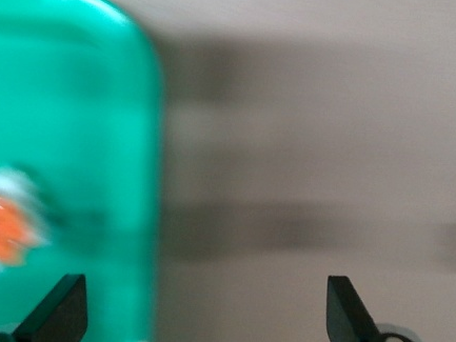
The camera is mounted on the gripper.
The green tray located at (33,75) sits twelve centimetres from the gripper's fingertips.
